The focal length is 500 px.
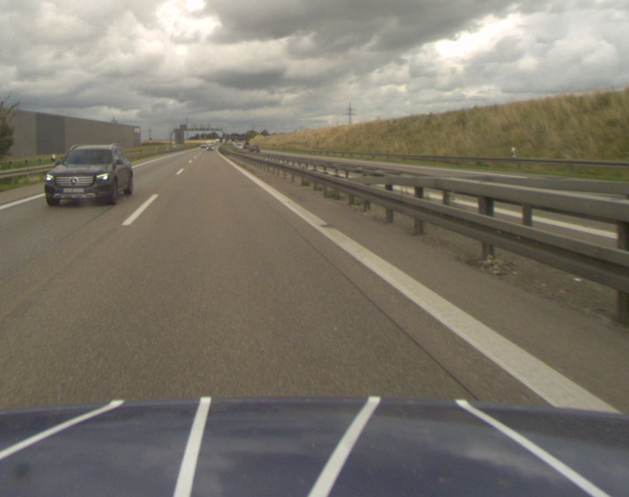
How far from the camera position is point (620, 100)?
40.2 meters

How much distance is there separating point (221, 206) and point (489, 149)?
38103mm

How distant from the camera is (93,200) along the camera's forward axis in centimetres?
1199

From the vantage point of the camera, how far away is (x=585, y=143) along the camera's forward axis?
37.1 m

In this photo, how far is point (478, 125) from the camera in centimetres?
5406

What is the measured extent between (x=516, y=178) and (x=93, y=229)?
20.2m

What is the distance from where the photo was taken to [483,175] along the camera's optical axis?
88.5 ft

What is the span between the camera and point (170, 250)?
7854 millimetres

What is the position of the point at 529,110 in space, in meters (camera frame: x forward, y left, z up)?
(48.94, -18.71, 12.74)

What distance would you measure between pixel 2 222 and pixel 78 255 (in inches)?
177

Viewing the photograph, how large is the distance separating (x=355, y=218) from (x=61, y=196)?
7308 millimetres

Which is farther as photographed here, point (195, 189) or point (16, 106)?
point (16, 106)

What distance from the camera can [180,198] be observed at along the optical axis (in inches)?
590

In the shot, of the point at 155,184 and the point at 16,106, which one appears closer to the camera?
the point at 155,184

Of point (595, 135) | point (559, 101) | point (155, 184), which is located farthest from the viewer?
point (559, 101)

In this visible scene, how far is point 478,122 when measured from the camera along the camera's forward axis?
53073 millimetres

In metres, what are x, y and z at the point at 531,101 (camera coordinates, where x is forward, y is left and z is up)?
(52.34, -20.20, 14.51)

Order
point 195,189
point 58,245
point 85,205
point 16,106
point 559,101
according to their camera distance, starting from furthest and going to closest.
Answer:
1. point 559,101
2. point 16,106
3. point 195,189
4. point 85,205
5. point 58,245

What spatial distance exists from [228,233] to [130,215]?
3.62 m

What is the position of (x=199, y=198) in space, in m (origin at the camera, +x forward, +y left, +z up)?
(15.11, 3.65, 1.48)

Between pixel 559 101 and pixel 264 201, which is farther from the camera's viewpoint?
pixel 559 101

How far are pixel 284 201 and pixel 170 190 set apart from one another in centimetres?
541

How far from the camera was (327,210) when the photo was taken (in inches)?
500
